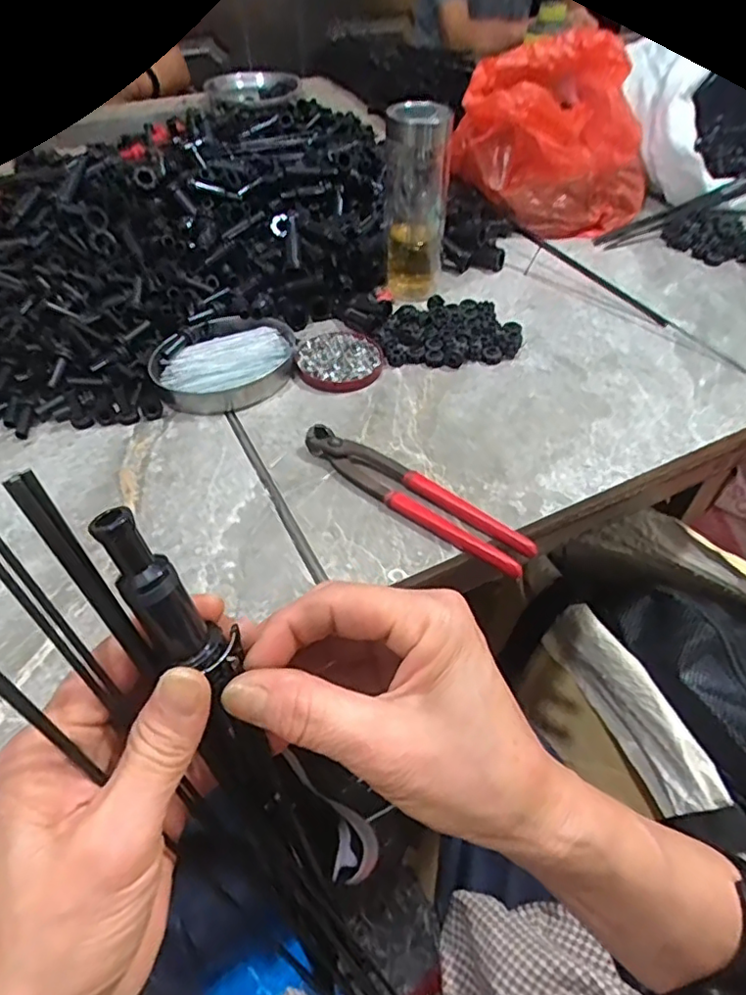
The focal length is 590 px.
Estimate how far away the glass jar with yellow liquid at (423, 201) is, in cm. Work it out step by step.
Edges: (418, 100), (418, 302)
Real size parallel to the image plane ~ 21.6 cm
Size in pixels = 302 - 100 = 202 px
Depth = focal length * real size / size in pixels = 590 * 21.6 / 202 = 63.1 cm
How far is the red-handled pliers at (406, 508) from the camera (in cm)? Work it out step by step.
Edges: (310, 427), (533, 558)
Real size parallel to the image plane ~ 19.7 cm
Size in pixels = sqrt((533 - 310)**2 + (558 - 427)**2) = 259 px
Depth = focal length * real size / size in pixels = 590 * 19.7 / 259 = 44.9 cm
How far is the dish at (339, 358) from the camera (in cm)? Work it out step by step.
Edges: (295, 363), (384, 363)
Real size parallel to the image plane ~ 8.7 cm
Size in pixels = 384 - 295 = 89 px
Depth = focal length * real size / size in pixels = 590 * 8.7 / 89 = 57.7 cm
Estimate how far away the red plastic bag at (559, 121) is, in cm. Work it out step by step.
Edges: (547, 36), (547, 239)
Real size parallel to the image plane ~ 27.7 cm
Size in pixels = 239 - 36 = 203 px
Depth = focal length * real size / size in pixels = 590 * 27.7 / 203 = 80.5 cm
